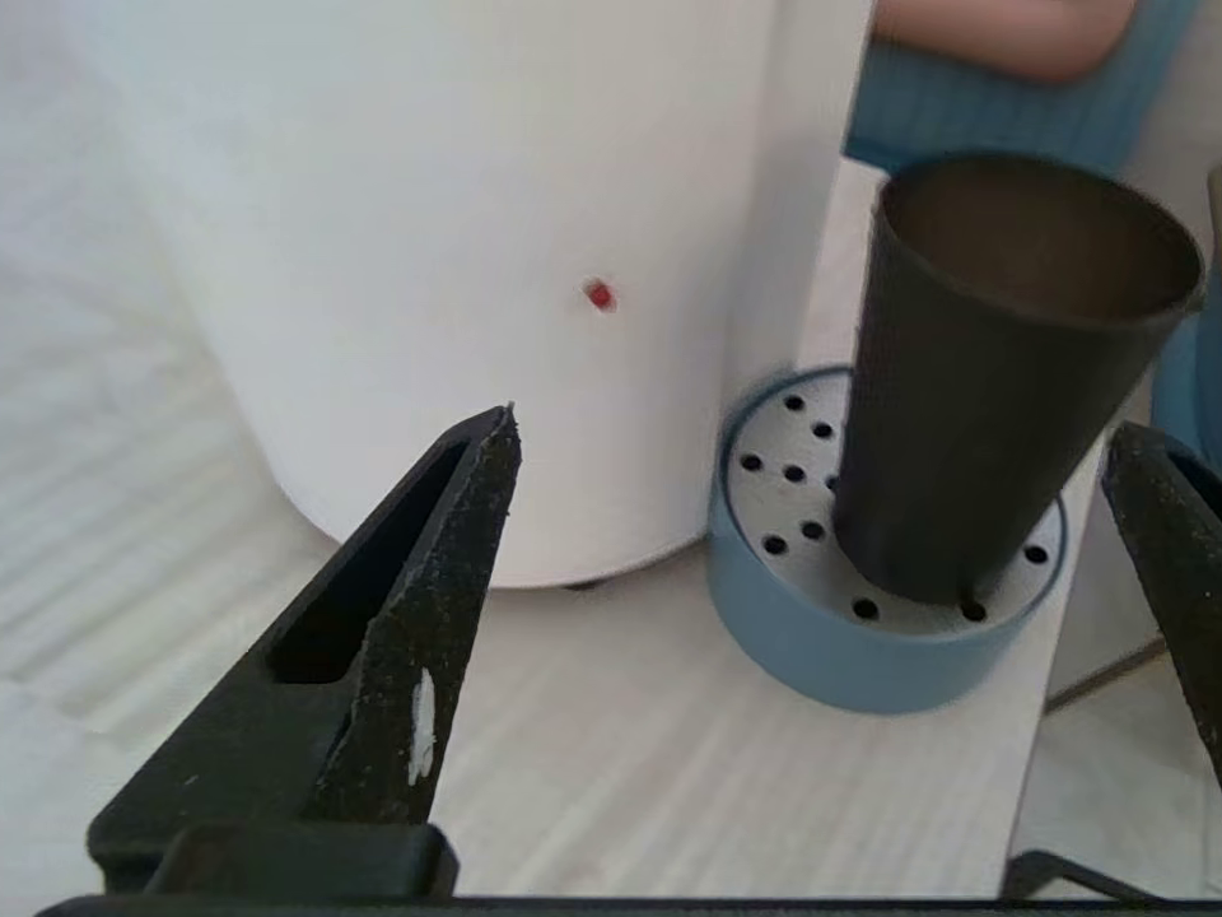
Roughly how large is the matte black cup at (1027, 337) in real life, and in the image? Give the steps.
True span: about 12.1 cm
Endpoints: (992, 585), (1052, 162)
Span in pixels = sqrt((1052 - 992)^2 + (585 - 162)^2) = 427 px
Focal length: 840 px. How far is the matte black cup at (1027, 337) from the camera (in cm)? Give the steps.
Distance = focal length * true span / span in pixels = 840 * 12.1 / 427 = 23.8 cm
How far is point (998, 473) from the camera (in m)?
0.210
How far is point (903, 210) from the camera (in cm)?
21.4
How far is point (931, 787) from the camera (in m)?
0.271
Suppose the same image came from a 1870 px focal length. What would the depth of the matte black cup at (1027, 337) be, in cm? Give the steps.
Distance = focal length * true span / span in pixels = 1870 * 12.1 / 427 = 53.0 cm
